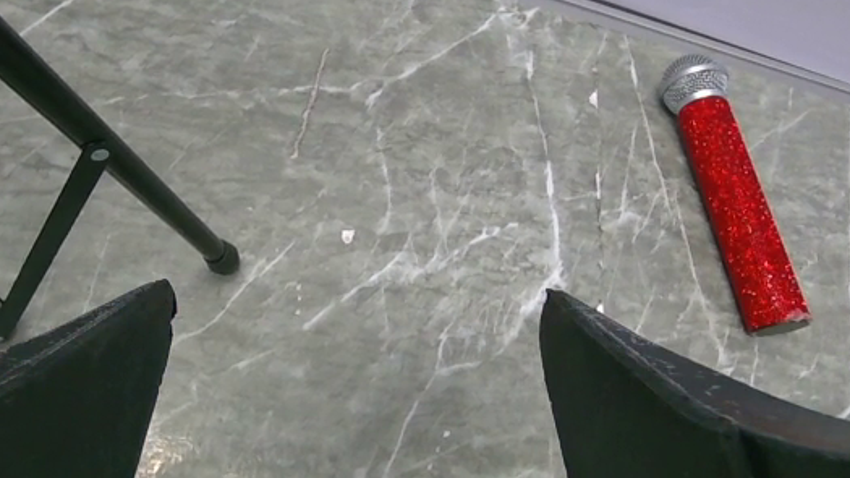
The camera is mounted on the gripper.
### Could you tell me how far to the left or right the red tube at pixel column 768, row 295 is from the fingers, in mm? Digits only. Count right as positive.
269

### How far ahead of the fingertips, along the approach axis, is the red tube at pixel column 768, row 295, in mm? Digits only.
159

